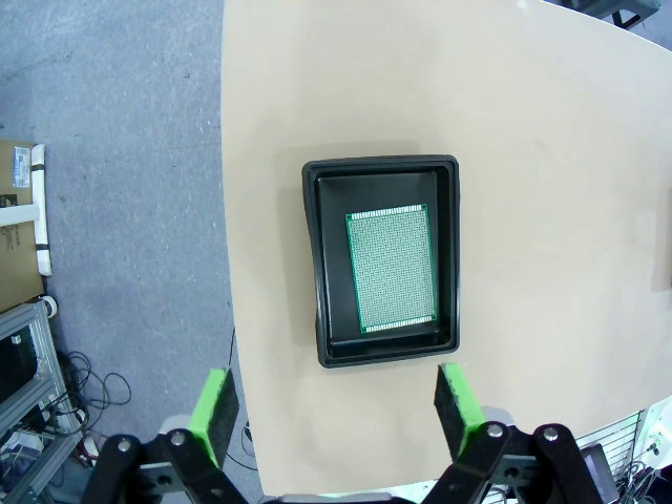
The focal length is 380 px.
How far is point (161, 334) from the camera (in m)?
1.236
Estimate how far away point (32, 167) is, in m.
1.031
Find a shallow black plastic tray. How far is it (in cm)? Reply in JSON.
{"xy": [341, 188], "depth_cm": 34.2}
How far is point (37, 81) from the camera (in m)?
1.001
